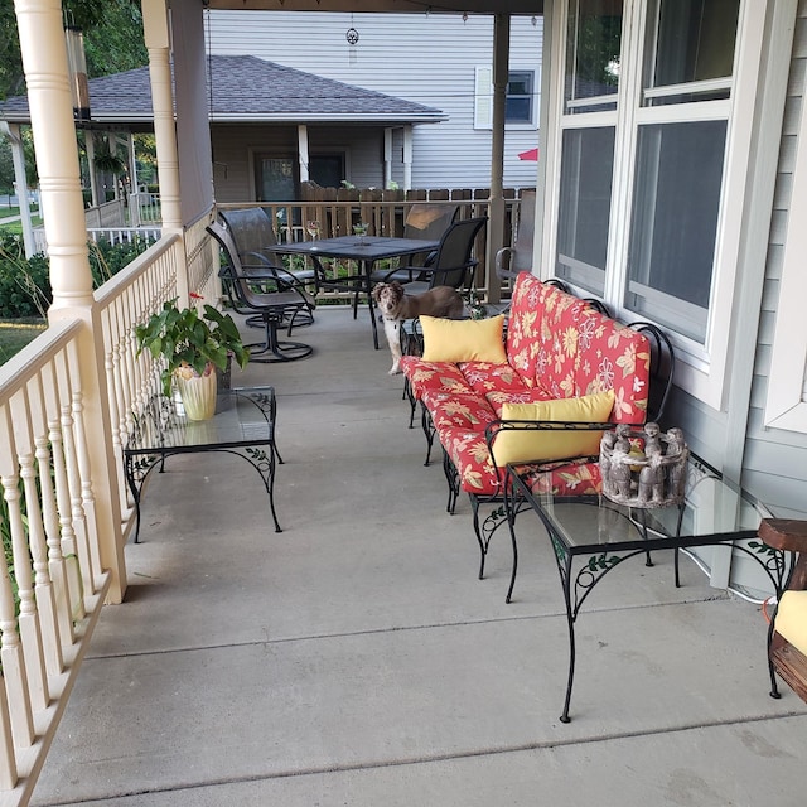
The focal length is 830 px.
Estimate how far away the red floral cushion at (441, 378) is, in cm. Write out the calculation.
Opposite edges: (401, 360), (473, 392)
Actual size ~ 38.7 cm
Size in the image = sqrt((473 - 401)**2 + (392 - 360)**2) = 79 px
Distance from the camera = focal length * actual size / size in the image = 830 * 38.7 / 79 = 406.6 cm
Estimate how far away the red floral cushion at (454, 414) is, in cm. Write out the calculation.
Opposite edges: (425, 408), (495, 415)
Actual size ~ 30.5 cm
Size in the image = sqrt((495 - 425)**2 + (415 - 408)**2) = 70 px
Distance from the camera = focal length * actual size / size in the image = 830 * 30.5 / 70 = 361.6 cm
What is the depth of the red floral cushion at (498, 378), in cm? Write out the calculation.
Opposite edges: (458, 366), (529, 389)
Actual size ~ 37.2 cm
Size in the image = sqrt((529 - 458)**2 + (389 - 366)**2) = 75 px
Distance from the camera = focal length * actual size / size in the image = 830 * 37.2 / 75 = 411.7 cm
